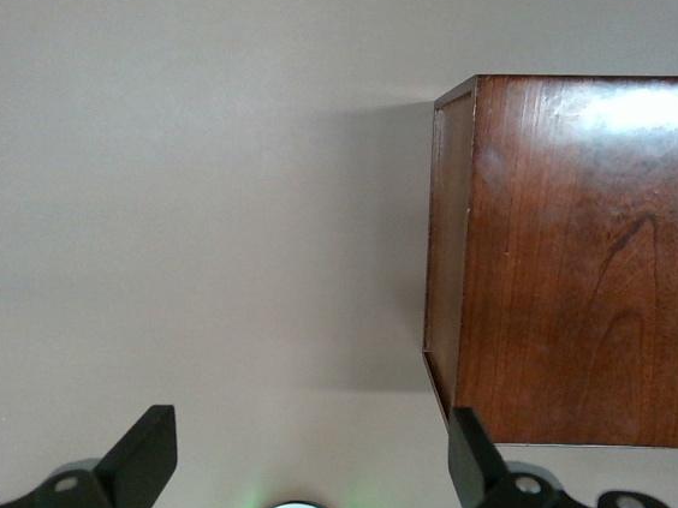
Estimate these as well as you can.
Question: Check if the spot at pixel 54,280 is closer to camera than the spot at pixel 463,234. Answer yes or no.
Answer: no

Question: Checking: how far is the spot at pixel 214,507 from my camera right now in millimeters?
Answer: 729mm

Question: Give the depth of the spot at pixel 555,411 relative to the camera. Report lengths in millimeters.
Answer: 442mm

